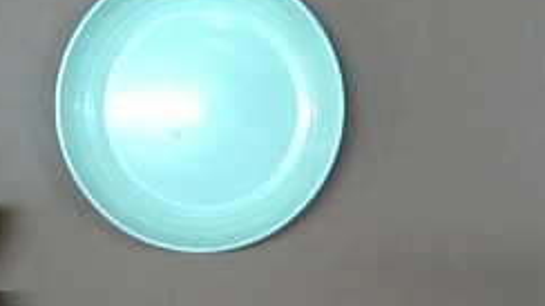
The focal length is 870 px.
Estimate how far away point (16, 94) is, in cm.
62.0
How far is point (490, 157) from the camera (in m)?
0.615
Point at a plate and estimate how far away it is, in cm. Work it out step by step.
Location: (197, 85)
Opposite edges: (56, 106), (342, 106)
Apparent size = 342 - 56 = 286 px
Actual size ≈ 19.6 cm
Depth = focal length * actual size / apparent size = 870 * 19.6 / 286 = 59.6 cm
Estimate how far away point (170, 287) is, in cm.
63.2
